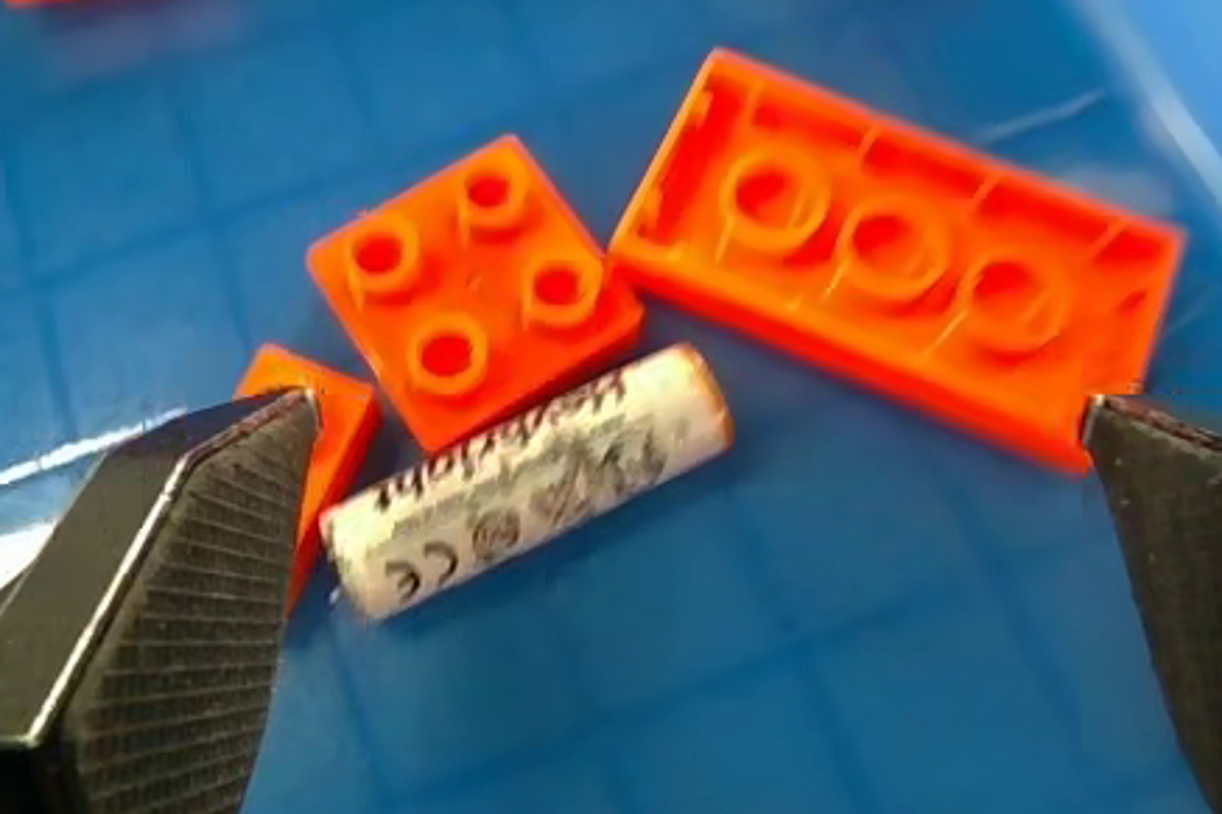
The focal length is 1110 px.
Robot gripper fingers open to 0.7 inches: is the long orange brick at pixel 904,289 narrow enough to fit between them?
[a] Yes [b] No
[b] No
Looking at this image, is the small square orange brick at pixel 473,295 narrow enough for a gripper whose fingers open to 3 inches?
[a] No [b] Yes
[b] Yes
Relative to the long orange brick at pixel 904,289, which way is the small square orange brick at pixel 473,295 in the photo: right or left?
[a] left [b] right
[a] left
